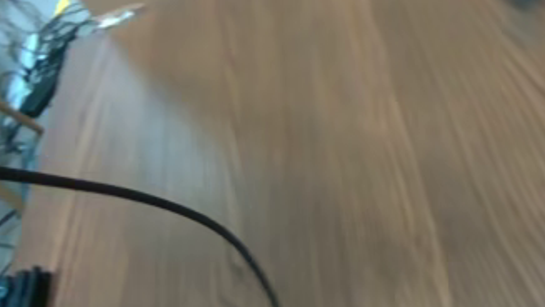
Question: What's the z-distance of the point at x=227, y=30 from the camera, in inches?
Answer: Depth: 26.9 in.

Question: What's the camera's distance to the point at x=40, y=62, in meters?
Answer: Approximately 2.804 m.

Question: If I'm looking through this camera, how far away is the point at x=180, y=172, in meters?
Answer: Looks like 0.560 m.

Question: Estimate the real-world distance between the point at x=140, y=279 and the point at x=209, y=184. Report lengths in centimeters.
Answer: The distance is about 10.7 cm.

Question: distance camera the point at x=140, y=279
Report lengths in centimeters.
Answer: I'd estimate 49.6 cm.

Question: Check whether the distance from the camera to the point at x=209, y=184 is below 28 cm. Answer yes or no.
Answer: no

